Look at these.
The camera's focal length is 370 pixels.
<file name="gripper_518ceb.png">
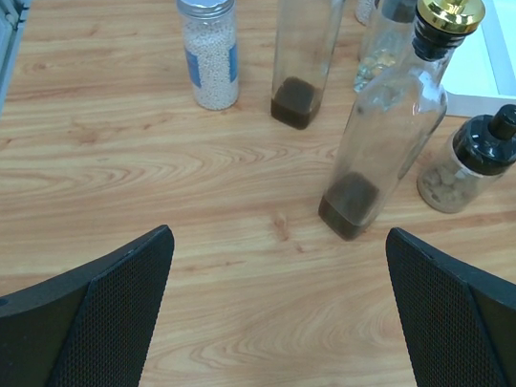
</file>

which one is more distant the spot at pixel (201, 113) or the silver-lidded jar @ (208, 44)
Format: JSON {"estimate": "spot at pixel (201, 113)"}
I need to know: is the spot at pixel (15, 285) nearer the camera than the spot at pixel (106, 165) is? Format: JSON {"estimate": true}
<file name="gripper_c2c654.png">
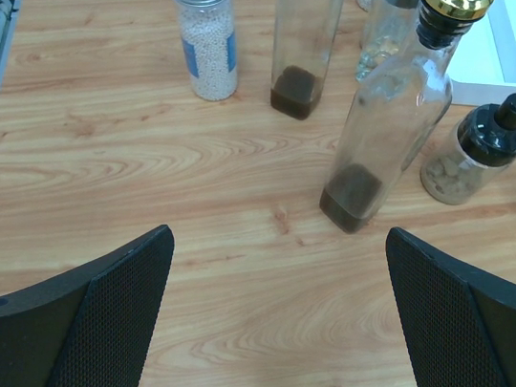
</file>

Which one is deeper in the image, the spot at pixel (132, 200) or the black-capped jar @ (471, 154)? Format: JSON {"estimate": "spot at pixel (132, 200)"}
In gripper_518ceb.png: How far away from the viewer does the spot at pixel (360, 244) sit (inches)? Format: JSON {"estimate_in": 15.7}
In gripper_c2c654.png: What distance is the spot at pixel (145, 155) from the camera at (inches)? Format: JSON {"estimate_in": 17.2}
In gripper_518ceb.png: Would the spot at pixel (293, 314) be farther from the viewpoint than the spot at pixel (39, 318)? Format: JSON {"estimate": true}
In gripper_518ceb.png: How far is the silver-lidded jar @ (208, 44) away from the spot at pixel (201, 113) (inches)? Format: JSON {"estimate_in": 4.2}
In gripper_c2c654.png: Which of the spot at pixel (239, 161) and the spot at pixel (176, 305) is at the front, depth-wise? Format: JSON {"estimate": "spot at pixel (176, 305)"}
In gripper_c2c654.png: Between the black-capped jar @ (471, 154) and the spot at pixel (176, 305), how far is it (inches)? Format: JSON {"estimate_in": 12.3}
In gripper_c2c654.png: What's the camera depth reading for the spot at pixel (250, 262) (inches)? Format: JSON {"estimate_in": 15.0}
